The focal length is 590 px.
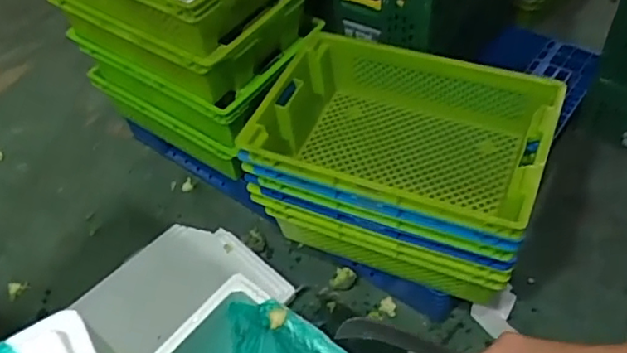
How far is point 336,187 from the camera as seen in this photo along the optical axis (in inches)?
44.72

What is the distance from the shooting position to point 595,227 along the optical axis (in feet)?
4.892

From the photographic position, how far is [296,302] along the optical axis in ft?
4.806

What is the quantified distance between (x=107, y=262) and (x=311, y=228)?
656 mm

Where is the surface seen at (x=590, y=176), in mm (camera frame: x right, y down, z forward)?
(772, 1, 1653)

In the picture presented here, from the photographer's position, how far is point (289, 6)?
49.64 inches

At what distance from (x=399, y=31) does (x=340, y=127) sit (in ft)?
0.854

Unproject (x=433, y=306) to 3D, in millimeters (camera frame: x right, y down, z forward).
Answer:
(284, 308, 1409)

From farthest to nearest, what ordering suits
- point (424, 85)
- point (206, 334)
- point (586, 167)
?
point (586, 167), point (424, 85), point (206, 334)

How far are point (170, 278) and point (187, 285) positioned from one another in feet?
0.157

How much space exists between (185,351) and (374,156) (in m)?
0.596

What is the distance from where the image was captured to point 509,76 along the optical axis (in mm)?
1239

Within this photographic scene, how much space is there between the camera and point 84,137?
1.840m

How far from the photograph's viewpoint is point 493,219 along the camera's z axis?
40.56 inches

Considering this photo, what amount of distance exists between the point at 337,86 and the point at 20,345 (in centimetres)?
109.5

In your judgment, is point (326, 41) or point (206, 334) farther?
point (326, 41)

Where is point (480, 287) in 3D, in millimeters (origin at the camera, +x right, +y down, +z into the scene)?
(336, 223, 1195)

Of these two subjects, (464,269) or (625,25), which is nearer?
(464,269)

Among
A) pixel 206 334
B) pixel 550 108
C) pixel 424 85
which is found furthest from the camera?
pixel 424 85

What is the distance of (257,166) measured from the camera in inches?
47.39

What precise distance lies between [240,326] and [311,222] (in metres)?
0.308

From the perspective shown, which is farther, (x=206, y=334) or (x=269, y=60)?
(x=269, y=60)

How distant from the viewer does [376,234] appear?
1206 millimetres
